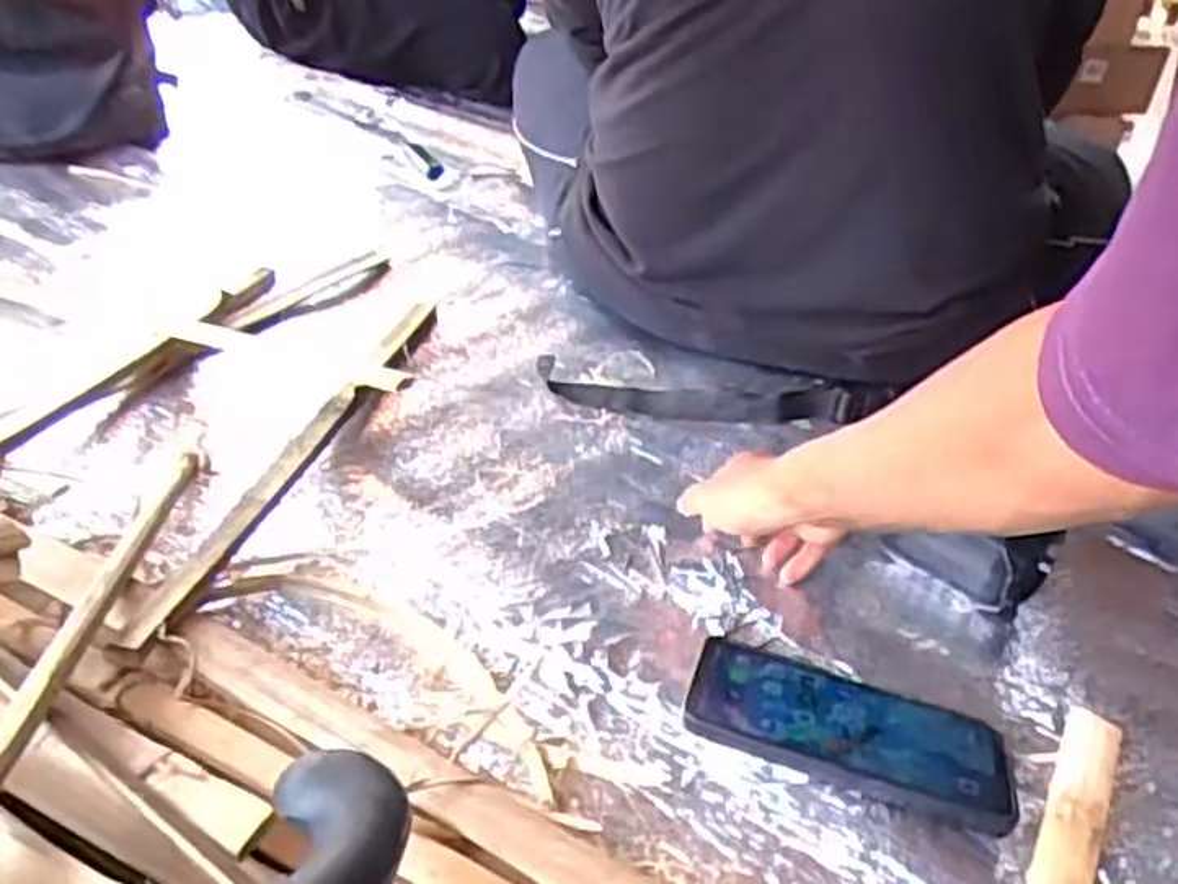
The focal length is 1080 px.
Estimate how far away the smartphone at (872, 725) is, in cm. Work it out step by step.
Edge pixels: (690, 681), (1015, 790)
Real size across the line of sight ≈ 18.4 cm
Size in the image = √((1015 - 690)² + (790 - 681)²) = 343 px
Depth = focal length · real size / size in the image = 1080 · 18.4 / 343 = 57.9 cm
